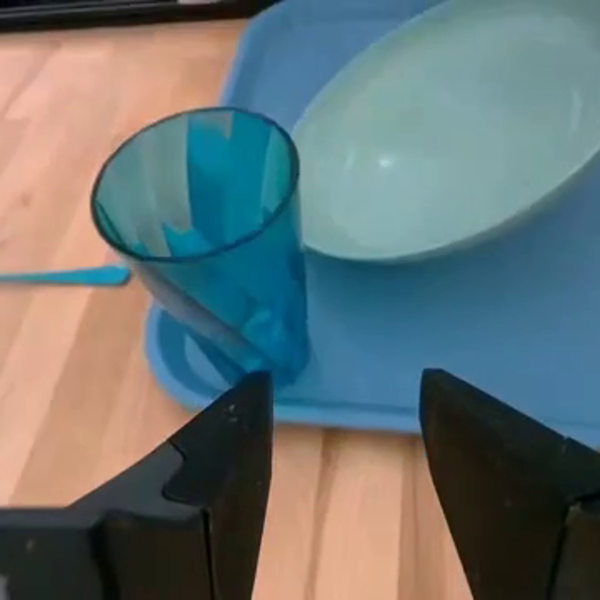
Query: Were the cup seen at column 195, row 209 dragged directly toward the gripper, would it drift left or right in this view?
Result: right
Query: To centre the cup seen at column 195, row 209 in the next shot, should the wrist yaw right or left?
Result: left
